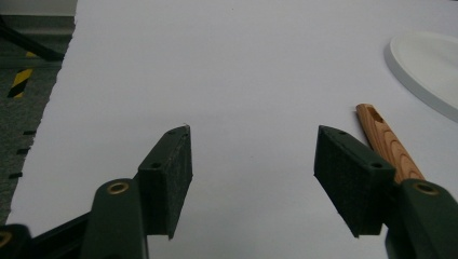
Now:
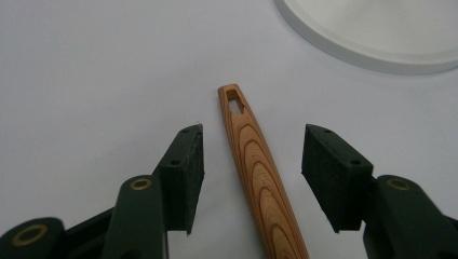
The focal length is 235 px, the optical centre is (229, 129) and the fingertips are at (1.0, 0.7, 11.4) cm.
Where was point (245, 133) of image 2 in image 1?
[388, 135]
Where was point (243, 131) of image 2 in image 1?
[386, 133]
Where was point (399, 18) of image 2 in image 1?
out of view
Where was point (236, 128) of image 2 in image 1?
[380, 130]
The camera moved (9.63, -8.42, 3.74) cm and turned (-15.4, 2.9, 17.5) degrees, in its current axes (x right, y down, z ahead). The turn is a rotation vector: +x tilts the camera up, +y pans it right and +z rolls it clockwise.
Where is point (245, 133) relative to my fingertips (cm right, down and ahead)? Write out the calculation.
In image 1: (388, 135)
Lens distortion: small
Without the rotation = (388, 135) rotated by (15.4, -2.9, -17.5) degrees = (364, 24)
Disparity in x = 364 − 245 = 119 px
Pixels from centre = 364 − 229 = 135 px
Depth = (focal length × move right − pixels from centre × move ahead) ÷ disparity = (235 × 9.63 − 135 × 3.74) ÷ 119 = (2263.05 − 504.9) ÷ 119 = 1758.15 ÷ 119 = 14.8 cm
Right of the camera = (x − centre x) × depth ÷ focal length = (245 − 229) × 14.8 ÷ 235 = 1.0 cm
Down from the camera = (y − centre y) × depth ÷ focal length = (133 − 129) × 14.8 ÷ 235 = 0.3 cm
From the fingertips = (right, down, depth) − fingertips = (1.0, 0.3, 14.8) − (1.0, 0.7, 11.4) = (0.0, -0.4, 3.4) cm
Would closing now pinch that exact spot? no
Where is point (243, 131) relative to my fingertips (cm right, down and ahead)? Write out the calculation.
In image 1: (386, 133)
Lens distortion: small
Without the rotation = (386, 133) rotated by (15.4, -2.9, -17.5) degrees = (362, 23)
Disparity in x = 362 − 243 = 119 px
Pixels from centre = 362 − 229 = 133 px
Depth = (focal length × move right − pixels from centre × move ahead) ÷ disparity = (235 × 9.63 − 133 × 3.74) ÷ 119 = (2263.05 − 497.42) ÷ 119 = 1765.63 ÷ 119 = 14.8 cm
Right of the camera = (x − centre x) × depth ÷ focal length = (243 − 229) × 14.8 ÷ 235 = 0.9 cm
Down from the camera = (y − centre y) × depth ÷ focal length = (131 − 129) × 14.8 ÷ 235 = 0.1 cm
From the fingertips = (right, down, depth) − fingertips = (0.9, 0.1, 14.8) − (1.0, 0.7, 11.4) = (-0.1, -0.6, 3.4) cm
Would closing now pinch that exact spot? no
